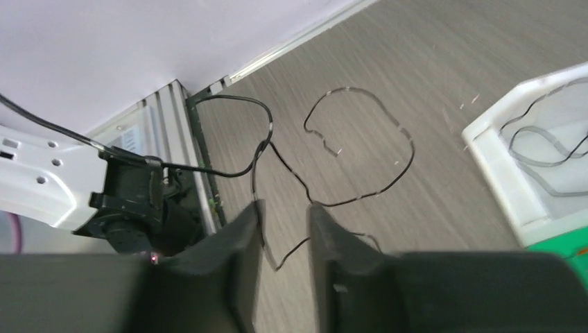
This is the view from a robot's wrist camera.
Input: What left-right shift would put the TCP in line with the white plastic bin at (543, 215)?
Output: right 20.1 cm
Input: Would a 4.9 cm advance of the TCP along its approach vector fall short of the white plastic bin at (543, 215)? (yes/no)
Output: no
